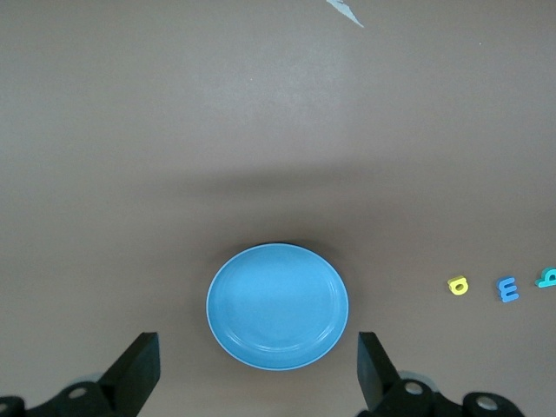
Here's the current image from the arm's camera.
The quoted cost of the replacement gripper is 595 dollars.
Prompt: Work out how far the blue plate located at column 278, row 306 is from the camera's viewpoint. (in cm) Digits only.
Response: 48.7

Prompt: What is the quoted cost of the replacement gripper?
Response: 595 dollars.

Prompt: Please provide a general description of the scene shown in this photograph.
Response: A round blue plate rests on a plain greyish-brown surface, with two black gripper fingers visible at the lower edge of the image. To the right of the plate are three small, colourful letter-shaped pieces in yellow, blue and teal. A small pale, pointed shape is also partly visible at the top edge.

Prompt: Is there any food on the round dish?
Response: No, it is empty.

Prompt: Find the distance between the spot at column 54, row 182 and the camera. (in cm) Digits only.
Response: 44.9

